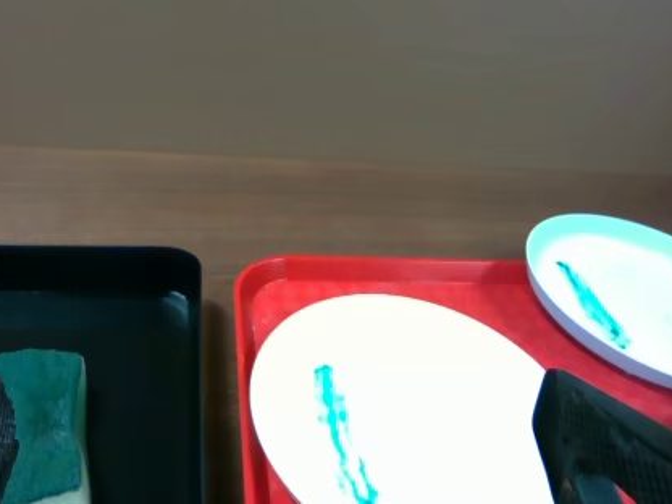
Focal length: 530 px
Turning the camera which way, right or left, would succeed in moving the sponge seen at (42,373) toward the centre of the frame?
Left.

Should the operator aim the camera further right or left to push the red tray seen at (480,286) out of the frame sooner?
Left.

